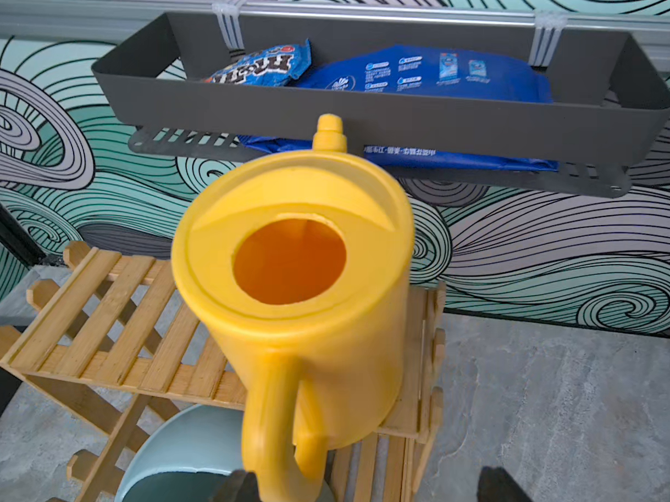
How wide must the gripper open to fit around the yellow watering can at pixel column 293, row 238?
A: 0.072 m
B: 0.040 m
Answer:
A
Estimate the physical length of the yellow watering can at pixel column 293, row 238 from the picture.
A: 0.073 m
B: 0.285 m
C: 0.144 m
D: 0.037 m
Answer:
C
